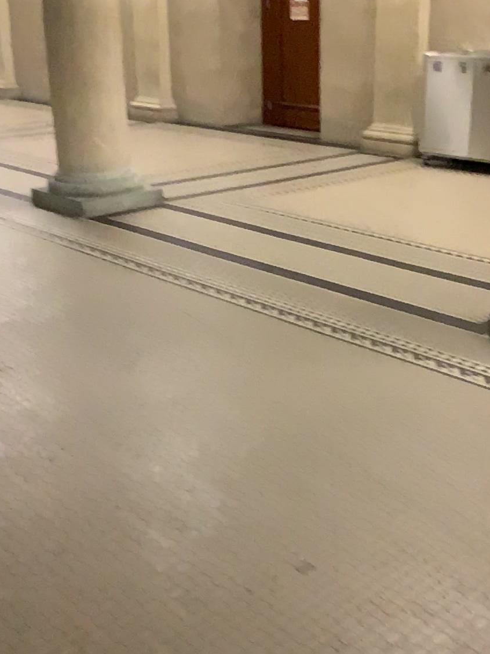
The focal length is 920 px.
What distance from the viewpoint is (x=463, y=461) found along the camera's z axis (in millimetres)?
3080

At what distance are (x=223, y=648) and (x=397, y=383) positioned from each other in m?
1.76

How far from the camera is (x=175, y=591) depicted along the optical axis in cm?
243

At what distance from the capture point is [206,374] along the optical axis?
3.86 meters

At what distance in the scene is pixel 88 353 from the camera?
13.5 ft

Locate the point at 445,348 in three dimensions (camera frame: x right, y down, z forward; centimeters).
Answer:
(91, 10, 413)

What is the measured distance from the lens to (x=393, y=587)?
242cm

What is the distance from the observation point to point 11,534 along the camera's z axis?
8.97 feet

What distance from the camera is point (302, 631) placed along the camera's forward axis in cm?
226

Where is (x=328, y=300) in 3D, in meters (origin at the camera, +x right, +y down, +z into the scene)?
(0.43, -0.14, 4.78)

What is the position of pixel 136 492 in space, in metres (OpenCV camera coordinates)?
(-0.34, 0.52, 2.95)

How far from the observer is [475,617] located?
2285mm

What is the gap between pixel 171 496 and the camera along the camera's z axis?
9.57 feet
